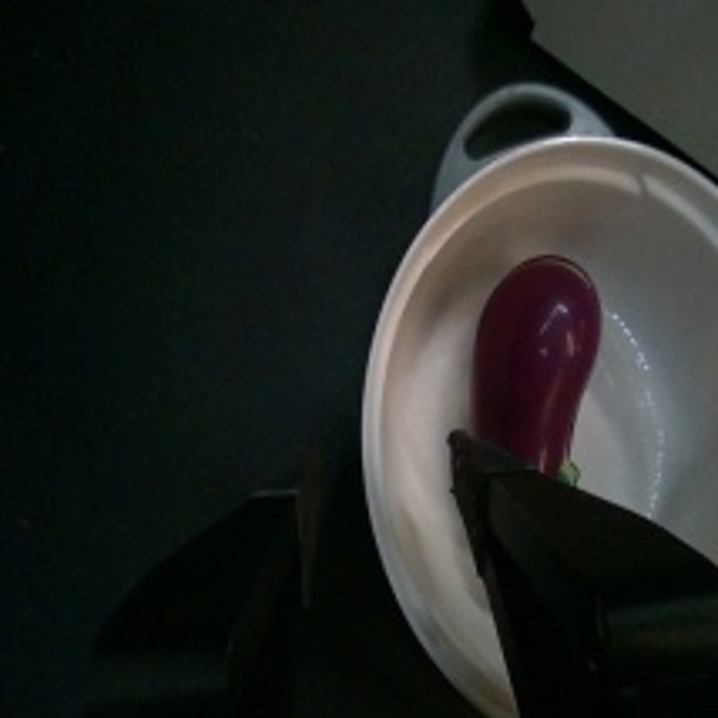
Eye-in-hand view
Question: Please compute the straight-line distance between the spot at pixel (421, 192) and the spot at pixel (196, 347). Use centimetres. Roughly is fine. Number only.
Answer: 9

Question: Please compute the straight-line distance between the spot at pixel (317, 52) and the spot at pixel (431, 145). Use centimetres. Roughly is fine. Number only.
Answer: 5

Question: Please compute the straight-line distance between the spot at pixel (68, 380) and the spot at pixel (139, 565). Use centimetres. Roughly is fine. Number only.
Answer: 5

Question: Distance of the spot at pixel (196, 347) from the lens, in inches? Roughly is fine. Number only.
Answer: 7

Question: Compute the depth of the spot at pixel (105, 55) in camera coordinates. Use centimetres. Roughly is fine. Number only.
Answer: 19

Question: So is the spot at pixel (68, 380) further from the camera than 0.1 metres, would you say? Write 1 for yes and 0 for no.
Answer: 1

